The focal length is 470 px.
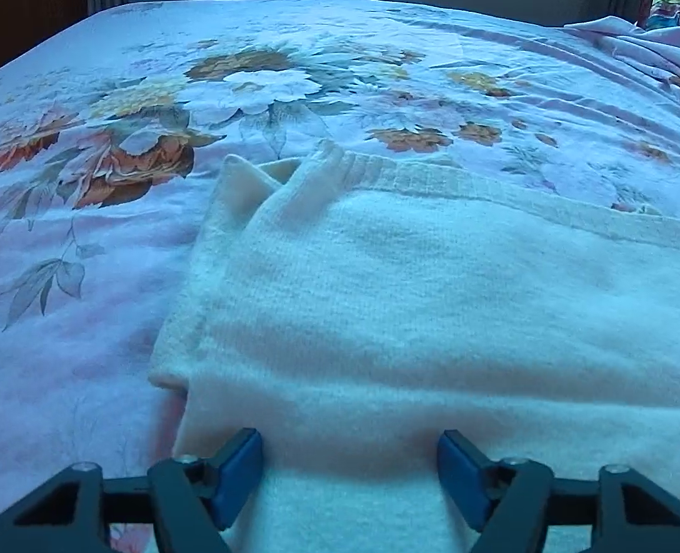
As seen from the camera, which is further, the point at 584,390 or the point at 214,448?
the point at 584,390

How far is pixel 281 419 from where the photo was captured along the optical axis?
0.155 metres

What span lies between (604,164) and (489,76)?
0.683 feet

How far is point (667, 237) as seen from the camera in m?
0.274

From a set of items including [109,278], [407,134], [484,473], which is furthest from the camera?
[407,134]

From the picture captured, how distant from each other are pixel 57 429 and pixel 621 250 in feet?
1.057

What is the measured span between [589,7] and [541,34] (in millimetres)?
993

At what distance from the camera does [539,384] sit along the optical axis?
0.171 metres

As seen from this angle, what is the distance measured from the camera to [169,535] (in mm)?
65

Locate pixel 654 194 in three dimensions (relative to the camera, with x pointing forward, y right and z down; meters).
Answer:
(0.320, 0.259, -0.076)

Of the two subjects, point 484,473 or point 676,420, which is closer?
point 484,473

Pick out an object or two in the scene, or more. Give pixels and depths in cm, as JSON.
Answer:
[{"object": "cream knitted garment", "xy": [457, 314], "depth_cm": 19.8}, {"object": "flowered bed sheet", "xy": [20, 295], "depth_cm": 21.6}]

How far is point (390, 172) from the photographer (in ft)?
0.937

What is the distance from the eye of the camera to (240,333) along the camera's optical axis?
0.595 ft

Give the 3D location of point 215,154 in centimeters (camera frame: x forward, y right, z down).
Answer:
(31.5, -8.8, -8.8)

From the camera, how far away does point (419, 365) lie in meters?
0.175

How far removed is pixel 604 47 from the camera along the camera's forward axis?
0.810 meters

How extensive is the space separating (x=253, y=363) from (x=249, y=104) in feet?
0.939
